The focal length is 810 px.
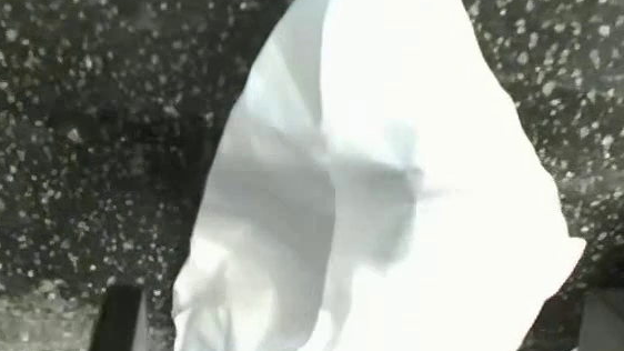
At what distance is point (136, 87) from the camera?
19.3cm

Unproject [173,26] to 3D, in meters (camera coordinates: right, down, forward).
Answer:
(-0.032, -0.034, 0.185)

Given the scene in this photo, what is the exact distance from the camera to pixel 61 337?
0.237 metres

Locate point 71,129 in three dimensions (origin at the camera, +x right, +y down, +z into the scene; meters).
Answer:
(-0.060, -0.012, 0.197)

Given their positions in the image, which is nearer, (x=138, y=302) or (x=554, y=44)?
(x=138, y=302)

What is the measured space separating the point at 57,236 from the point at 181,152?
4.3 cm

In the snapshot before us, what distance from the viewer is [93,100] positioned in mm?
193

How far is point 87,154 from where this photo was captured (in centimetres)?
20.2

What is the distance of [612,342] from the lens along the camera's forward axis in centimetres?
15.5

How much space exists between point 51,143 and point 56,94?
0.014m

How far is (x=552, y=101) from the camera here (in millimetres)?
216

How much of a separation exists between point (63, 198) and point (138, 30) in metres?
0.052

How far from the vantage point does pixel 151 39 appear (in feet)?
0.613

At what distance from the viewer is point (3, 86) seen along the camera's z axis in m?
0.187

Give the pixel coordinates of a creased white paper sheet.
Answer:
(372, 241)

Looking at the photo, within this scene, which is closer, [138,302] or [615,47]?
[138,302]

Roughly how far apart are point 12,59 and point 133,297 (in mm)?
72
